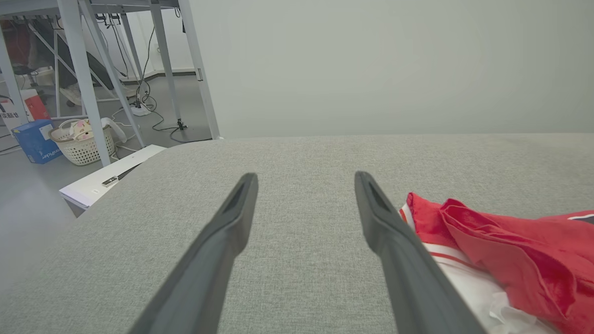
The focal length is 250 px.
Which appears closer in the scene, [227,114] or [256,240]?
[256,240]

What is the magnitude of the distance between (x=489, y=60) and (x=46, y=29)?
2.395 m

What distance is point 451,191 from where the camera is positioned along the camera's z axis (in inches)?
11.17

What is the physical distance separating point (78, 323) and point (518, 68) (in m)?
0.839

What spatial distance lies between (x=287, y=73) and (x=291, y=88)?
0.039 metres

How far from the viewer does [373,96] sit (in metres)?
0.604

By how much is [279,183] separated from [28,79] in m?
2.484

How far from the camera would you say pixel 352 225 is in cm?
25.1

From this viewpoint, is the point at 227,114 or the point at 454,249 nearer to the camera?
the point at 454,249

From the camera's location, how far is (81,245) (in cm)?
25.7

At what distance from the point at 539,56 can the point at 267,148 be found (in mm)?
635

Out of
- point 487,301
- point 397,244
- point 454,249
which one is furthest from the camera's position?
point 454,249

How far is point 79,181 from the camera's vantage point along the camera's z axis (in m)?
0.675

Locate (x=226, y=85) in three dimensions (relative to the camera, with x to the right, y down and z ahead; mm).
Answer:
(-187, -216, 638)

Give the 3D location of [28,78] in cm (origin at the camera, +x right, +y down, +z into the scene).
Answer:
(-200.4, -66.2, 167.5)

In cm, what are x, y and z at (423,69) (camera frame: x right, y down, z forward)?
(29.3, -22.8, 55.6)

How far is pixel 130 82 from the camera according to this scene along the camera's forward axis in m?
2.026

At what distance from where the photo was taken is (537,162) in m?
0.333

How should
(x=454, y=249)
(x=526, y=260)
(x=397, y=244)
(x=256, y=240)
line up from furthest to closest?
(x=256, y=240)
(x=454, y=249)
(x=526, y=260)
(x=397, y=244)

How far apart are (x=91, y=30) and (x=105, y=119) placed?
0.387 metres

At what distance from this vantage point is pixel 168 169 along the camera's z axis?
37.8 centimetres

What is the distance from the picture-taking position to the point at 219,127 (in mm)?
708

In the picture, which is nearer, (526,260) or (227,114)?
(526,260)
